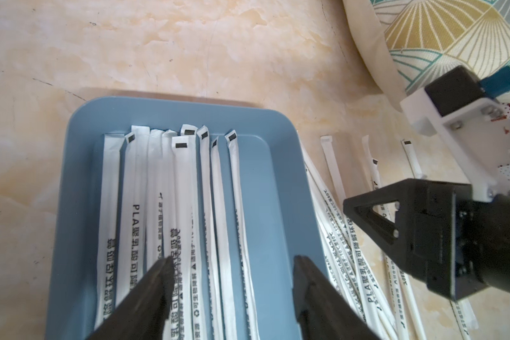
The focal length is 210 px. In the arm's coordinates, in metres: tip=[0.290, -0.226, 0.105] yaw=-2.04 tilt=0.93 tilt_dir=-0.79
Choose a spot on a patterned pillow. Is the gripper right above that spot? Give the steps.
Patterned pillow: at (454, 9)
Where the gripper would land: (190, 257)
Gap right in the picture ≈ 0.244 m
Gap up in the picture ≈ 0.227 m
Picture right, in the arm's axes = (cos(yaw), sin(yaw)) = (cos(-2.04), sin(-2.04)) = (-0.452, -0.892)
Picture up, in the arm's axes = (-sin(yaw), cos(yaw)) = (0.892, -0.452)
Move = gap right × picture right + gap up × picture up = 0.244 × (-0.452, -0.892) + 0.227 × (0.892, -0.452) = (0.092, -0.320) m
Goal = tip + move = (0.290, -0.226) + (0.092, -0.320) = (0.382, -0.546) m
Length of the move = √(0.092² + (-0.320)²) = 0.333 m
Lined up (within 0.02 m)? 0.333 ≥ 0.02, so no
